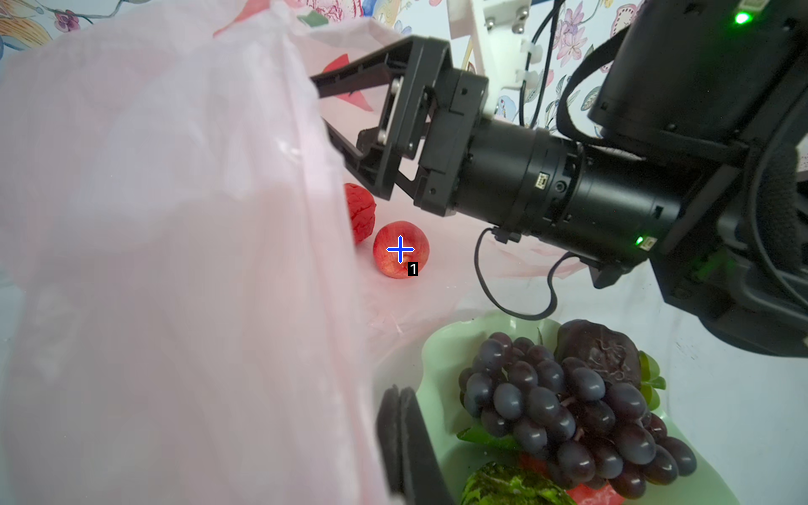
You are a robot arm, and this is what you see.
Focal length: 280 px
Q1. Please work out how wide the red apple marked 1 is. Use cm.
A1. ~6.1 cm

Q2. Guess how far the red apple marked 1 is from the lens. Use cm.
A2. ~29.9 cm

